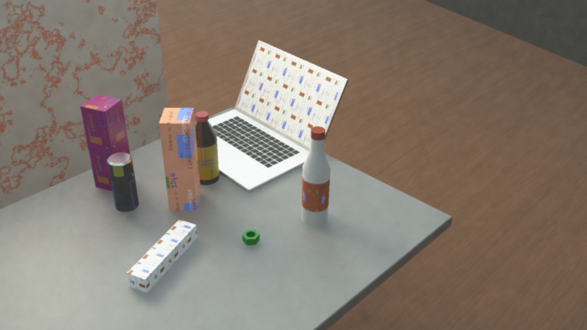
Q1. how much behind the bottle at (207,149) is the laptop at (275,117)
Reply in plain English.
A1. Behind the bottle at (207,149), at a greater camera distance, sits the laptop at (275,117), by 0.25 m.

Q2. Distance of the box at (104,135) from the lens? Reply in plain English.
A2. The camera is separated from the box at (104,135) by 1.41 m.

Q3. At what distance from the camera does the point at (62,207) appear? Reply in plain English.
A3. In camera coordinates, the point at (62,207) has a depth of 1.44 m.

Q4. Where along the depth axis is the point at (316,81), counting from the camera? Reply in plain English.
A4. The distance between the lens and the point at (316,81) is 1.64 m.

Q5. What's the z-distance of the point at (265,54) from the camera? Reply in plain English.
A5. The range from the camera to the point at (265,54) is 1.76 m.

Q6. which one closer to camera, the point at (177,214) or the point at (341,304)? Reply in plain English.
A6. In the depth comparison of the point at (177,214) and the point at (341,304), the closer one is the point at (341,304).

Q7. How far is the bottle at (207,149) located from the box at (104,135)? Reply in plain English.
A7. Straight-line distance, the bottle at (207,149) to the box at (104,135): 0.23 m.

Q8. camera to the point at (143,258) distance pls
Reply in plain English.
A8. The distance from the camera to the point at (143,258) comes out to 1.25 m.

